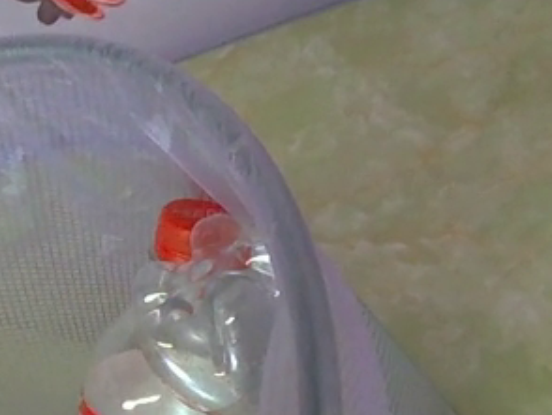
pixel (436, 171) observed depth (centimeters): 47.4
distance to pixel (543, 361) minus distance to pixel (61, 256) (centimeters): 5.9
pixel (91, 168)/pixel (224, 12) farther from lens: pixel (224, 12)
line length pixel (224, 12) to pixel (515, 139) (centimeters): 27.3
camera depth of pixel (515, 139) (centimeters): 45.7
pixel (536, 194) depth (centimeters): 43.4
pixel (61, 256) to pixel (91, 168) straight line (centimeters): 6.2
